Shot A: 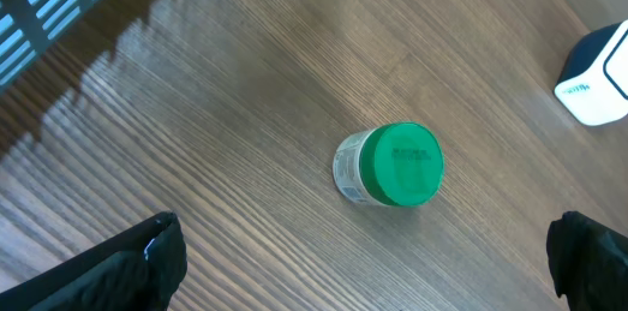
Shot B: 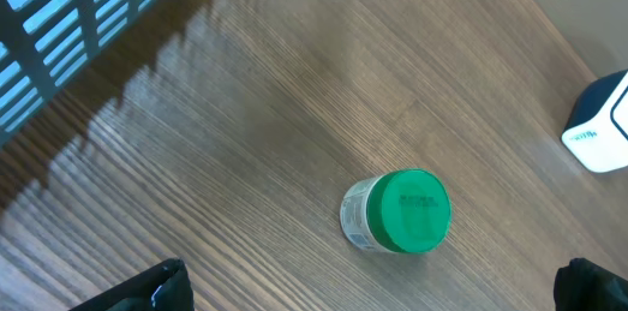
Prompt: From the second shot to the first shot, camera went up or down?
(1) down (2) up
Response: (1)

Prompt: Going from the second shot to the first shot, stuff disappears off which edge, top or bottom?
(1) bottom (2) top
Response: (2)

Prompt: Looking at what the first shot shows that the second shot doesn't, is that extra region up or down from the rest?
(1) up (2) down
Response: (2)

